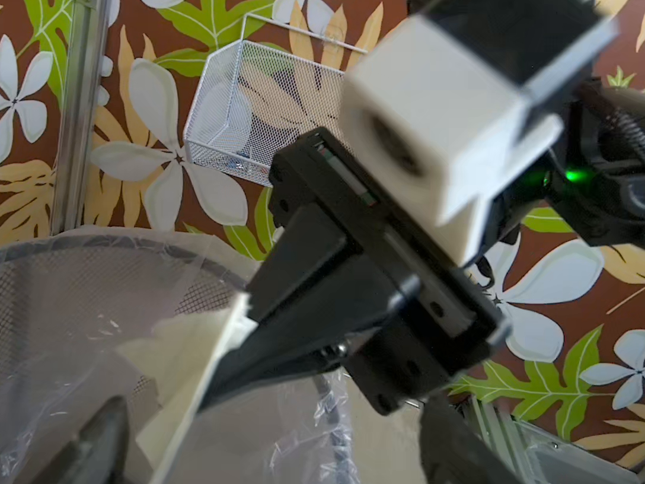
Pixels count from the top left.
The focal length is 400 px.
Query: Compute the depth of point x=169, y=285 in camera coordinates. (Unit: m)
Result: That's 0.278m.
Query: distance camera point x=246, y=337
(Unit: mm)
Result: Roughly 131mm.
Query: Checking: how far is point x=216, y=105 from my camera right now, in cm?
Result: Estimated at 50.0cm.
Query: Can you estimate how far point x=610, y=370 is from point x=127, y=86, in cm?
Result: Close to 80.6cm.
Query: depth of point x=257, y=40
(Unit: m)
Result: Approximately 0.472m.
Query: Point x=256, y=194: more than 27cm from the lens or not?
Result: Yes
